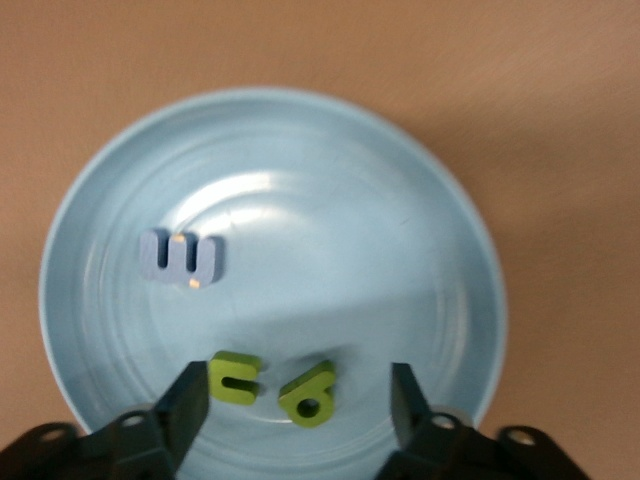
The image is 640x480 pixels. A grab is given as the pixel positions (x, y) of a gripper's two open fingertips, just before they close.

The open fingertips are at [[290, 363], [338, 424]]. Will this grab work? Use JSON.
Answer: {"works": true}

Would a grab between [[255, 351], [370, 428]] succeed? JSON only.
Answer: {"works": false, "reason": "blocked"}

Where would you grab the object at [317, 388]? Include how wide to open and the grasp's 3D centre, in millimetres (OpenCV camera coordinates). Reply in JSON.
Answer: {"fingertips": [[287, 358], [344, 426]], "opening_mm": 46, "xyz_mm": [-3, 74, 191]}

